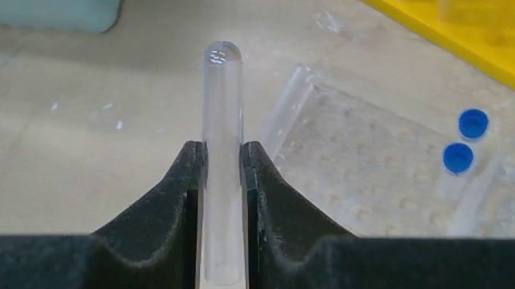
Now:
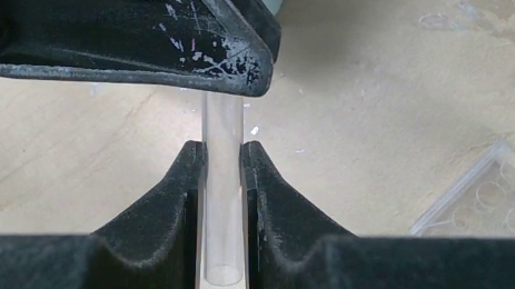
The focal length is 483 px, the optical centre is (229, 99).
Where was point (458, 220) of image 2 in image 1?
[295, 144]
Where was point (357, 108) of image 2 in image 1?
[199, 78]
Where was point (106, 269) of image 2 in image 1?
on the gripper
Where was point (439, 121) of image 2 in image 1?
[265, 67]
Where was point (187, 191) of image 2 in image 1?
on the gripper
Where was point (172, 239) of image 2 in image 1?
on the gripper
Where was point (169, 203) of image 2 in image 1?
on the gripper
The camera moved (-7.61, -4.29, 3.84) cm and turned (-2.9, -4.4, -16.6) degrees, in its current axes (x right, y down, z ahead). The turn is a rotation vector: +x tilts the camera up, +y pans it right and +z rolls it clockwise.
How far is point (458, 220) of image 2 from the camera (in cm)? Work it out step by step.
Match in image 1: (295, 144)
Lens distortion: small
Without the rotation = (295, 144) rotated by (2.9, 4.4, 16.6) degrees = (320, 143)
Parallax in x = 320 − 458 = -138 px
Pixels from centre = 320 − 229 = 91 px
Depth = (focal length × move right − pixels from centre × move ahead) ÷ parallax = (483 × (-7.61) − 91 × 3.84) ÷ (-138) = (-3675.63 − 349.44) ÷ (-138) = -4025.07 ÷ (-138) = 29.2 cm
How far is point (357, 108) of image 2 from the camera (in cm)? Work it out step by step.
Match in image 1: (199, 78)
Lens distortion: small
Without the rotation = (199, 78) rotated by (2.9, 4.4, 16.6) degrees = (246, 51)
Parallax in x = 246 − 357 = -111 px
Pixels from centre = 246 − 229 = 17 px
Depth = (focal length × move right − pixels from centre × move ahead) ÷ parallax = (483 × (-7.61) − 17 × 3.84) ÷ (-111) = (-3675.63 − 65.28) ÷ (-111) = -3740.91 ÷ (-111) = 33.7 cm
